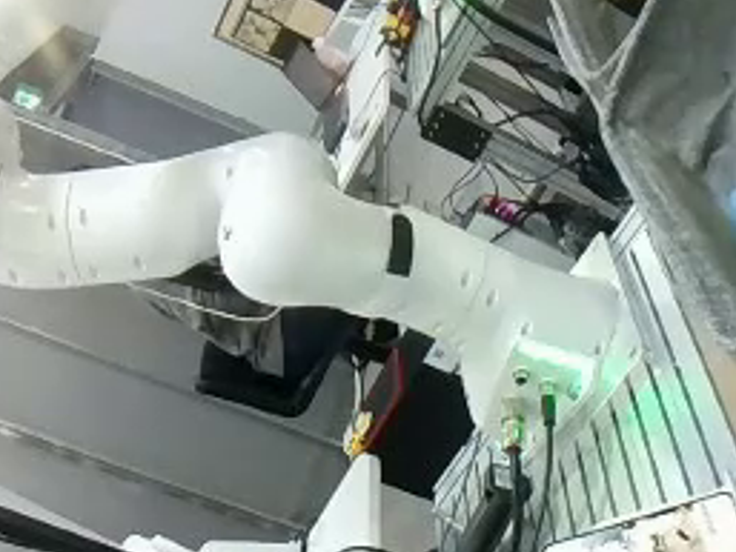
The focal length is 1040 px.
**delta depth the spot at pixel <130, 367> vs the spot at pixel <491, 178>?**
1.56 m

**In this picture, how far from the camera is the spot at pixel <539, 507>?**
0.98 m

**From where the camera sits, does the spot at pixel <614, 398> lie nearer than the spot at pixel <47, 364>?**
yes

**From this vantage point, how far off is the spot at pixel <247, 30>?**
3.08 m

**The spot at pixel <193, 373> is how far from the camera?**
4.29 m

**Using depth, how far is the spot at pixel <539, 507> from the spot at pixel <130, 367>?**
3.38 m

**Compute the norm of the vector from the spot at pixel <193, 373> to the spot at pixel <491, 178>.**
2.10 m

